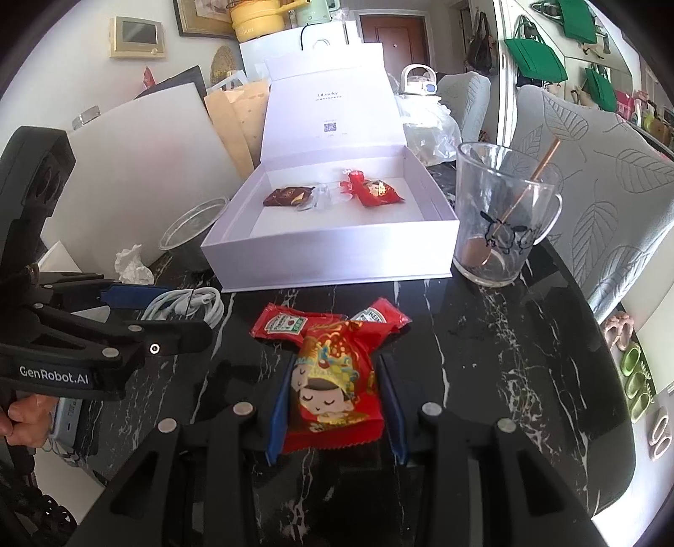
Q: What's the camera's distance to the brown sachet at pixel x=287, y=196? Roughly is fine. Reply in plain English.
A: Its depth is about 347 mm.
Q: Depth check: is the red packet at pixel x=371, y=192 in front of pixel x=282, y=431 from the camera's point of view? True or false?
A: false
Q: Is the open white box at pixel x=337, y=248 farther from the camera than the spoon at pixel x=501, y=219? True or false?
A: true
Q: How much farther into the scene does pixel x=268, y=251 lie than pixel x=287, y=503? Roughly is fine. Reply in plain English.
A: My estimate is 95 mm.
